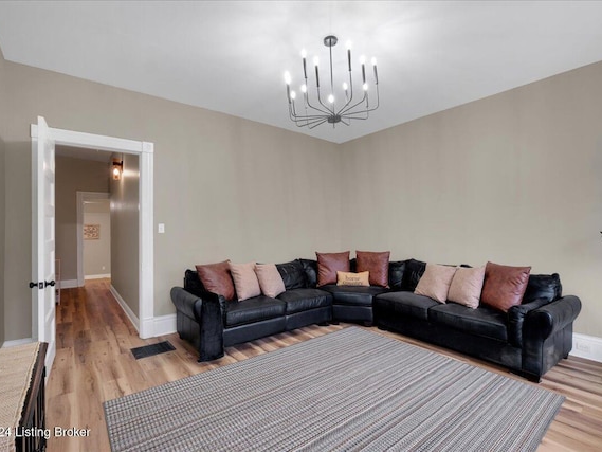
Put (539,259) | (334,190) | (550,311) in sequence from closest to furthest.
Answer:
(550,311) < (539,259) < (334,190)

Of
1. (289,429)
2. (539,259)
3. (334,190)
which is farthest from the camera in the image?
(334,190)

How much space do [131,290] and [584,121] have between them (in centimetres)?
599

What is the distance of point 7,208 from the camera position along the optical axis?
9.96 feet

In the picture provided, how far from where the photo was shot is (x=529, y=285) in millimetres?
3168

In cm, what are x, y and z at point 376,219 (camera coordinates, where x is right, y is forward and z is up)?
(130, 522, 11)

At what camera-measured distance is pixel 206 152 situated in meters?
4.28

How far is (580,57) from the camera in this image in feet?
9.63

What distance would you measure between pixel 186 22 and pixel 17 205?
2.43 metres

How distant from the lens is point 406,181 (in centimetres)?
475

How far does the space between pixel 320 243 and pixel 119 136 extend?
137 inches

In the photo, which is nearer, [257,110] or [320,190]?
[257,110]

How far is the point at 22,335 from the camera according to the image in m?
3.09

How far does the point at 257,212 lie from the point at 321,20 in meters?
2.87

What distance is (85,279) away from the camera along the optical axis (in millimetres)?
8284

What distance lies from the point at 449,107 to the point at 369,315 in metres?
3.06

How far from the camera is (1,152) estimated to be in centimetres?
292

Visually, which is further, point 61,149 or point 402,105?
point 61,149

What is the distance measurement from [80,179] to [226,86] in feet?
18.8

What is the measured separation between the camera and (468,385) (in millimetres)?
2526

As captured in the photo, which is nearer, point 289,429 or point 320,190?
point 289,429

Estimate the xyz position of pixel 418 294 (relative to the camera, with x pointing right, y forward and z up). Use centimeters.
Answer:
(151, 386, -88)

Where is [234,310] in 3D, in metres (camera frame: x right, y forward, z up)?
(-0.72, 3.33, -0.92)
